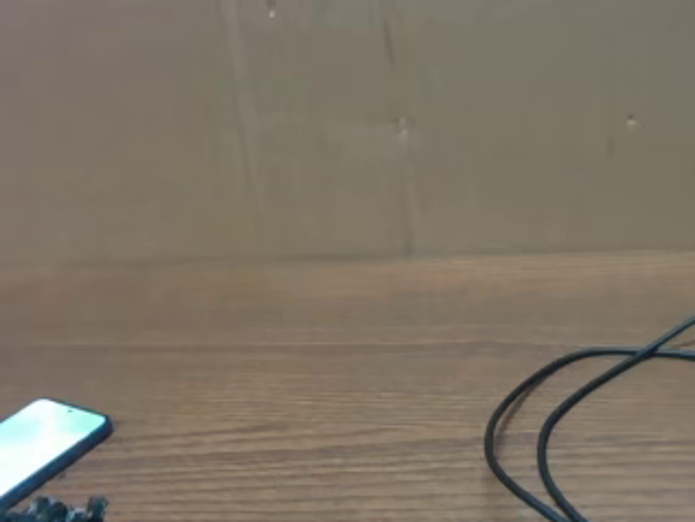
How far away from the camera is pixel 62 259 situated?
77.4cm

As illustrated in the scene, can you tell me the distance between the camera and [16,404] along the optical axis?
0.518 meters

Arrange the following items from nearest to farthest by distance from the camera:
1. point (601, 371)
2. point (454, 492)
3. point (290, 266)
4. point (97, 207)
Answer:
1. point (454, 492)
2. point (601, 371)
3. point (290, 266)
4. point (97, 207)

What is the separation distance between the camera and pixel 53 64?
2.243ft

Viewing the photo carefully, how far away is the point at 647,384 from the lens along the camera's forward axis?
41.0 centimetres

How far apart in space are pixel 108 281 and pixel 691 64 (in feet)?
1.798

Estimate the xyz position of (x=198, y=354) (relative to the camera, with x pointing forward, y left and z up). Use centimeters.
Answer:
(53.9, 10.6, -6.9)

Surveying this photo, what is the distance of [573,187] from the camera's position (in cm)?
58.8

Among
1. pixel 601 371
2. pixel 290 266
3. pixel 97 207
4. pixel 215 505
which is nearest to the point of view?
pixel 215 505

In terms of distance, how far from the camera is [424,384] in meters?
0.449

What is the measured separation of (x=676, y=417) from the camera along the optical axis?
0.375m

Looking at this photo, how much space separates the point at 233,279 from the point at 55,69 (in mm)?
248

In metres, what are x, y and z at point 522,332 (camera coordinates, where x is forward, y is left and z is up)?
(0.490, -0.124, -0.050)

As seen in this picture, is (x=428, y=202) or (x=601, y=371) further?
(x=428, y=202)

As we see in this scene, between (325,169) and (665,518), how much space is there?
1.396 ft

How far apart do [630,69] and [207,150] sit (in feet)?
1.233

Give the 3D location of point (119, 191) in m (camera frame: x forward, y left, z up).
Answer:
(0.720, 0.215, 0.066)

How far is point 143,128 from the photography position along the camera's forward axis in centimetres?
68.4

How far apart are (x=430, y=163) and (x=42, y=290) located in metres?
0.382

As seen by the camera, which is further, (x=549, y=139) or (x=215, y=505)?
(x=549, y=139)

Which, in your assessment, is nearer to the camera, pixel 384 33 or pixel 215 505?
pixel 215 505

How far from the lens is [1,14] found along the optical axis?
2.226 ft

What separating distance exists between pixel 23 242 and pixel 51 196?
7.0 cm
